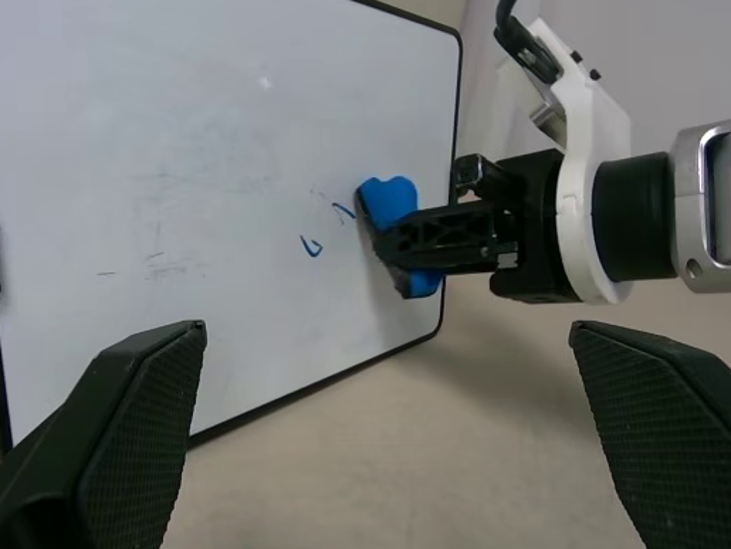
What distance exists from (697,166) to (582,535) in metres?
0.131

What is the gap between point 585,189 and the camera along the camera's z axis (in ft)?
0.684

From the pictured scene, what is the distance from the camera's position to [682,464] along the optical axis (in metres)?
0.074

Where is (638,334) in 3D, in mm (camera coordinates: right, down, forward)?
(45, 10, 93)

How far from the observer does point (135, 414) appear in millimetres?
69

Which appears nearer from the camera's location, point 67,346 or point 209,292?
point 67,346

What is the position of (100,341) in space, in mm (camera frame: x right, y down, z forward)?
(-82, 21, 168)

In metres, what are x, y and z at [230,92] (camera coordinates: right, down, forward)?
(-0.046, -0.062, 0.188)

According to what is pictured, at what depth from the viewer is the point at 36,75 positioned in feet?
0.470

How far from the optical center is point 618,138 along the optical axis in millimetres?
239

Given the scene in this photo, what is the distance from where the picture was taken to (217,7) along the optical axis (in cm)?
17.9

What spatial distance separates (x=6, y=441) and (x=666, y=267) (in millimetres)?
222

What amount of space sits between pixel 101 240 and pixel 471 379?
0.189 meters

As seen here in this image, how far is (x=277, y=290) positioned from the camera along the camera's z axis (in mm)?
220

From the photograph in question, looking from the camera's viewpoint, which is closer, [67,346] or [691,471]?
[691,471]

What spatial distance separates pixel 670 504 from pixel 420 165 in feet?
0.706

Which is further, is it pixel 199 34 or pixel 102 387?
pixel 199 34

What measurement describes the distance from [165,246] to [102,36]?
0.210 ft

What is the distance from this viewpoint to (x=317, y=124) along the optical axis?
0.220 meters

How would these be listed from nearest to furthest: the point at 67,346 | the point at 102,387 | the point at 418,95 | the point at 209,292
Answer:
the point at 102,387 → the point at 67,346 → the point at 209,292 → the point at 418,95

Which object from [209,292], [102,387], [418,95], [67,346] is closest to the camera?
[102,387]

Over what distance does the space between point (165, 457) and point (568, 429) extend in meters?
0.213

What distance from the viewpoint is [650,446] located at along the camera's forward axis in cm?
8.1
